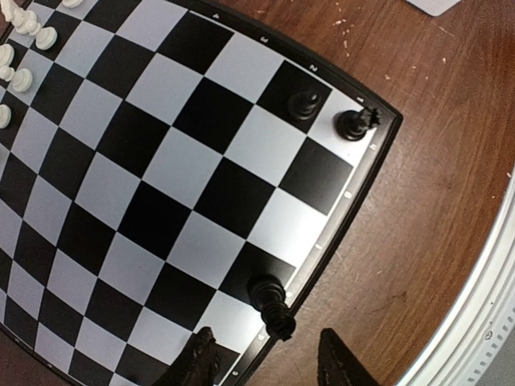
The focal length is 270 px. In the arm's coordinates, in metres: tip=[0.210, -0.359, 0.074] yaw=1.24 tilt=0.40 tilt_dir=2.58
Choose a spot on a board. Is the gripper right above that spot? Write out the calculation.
Board: pixel (163, 181)
Where the gripper would land: (265, 329)
Offset right in the image: about -0.050 m
Offset up in the image: about 0.061 m
Image right, in the arm's axes = (cos(yaw), sin(yaw)) = (cos(1.24), sin(1.24)) = (0.325, 0.946)
Image up, in the arm's axes = (-sin(yaw), cos(yaw)) = (-0.946, 0.325)
Move = offset right * image right + offset up * image up = -0.050 * (0.325, 0.946) + 0.061 * (-0.946, 0.325) = (-0.074, -0.027) m
Target = tip + move = (0.210, -0.359) + (-0.074, -0.027) = (0.136, -0.386) m
Length of the move = sqrt((-0.074)^2 + (-0.027)^2) = 0.079 m
Lined up (within 0.02 m)? 0.079 >= 0.02, so no
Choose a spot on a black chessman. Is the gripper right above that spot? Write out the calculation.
Black chessman: pixel (352, 124)
Where the gripper would land: (265, 329)
Offset right in the image: about 0.046 m
Offset up in the image: about 0.090 m
Image right, in the arm's axes = (cos(yaw), sin(yaw)) = (cos(1.24), sin(1.24)) = (0.325, 0.946)
Image up, in the arm's axes = (-sin(yaw), cos(yaw)) = (-0.946, 0.325)
Move = offset right * image right + offset up * image up = 0.046 * (0.325, 0.946) + 0.090 * (-0.946, 0.325) = (-0.070, 0.073) m
Target = tip + move = (0.210, -0.359) + (-0.070, 0.073) = (0.140, -0.286) m
Length of the move = sqrt((-0.070)^2 + 0.073^2) = 0.101 m
Lined up (within 0.02 m)? 0.101 >= 0.02, so no
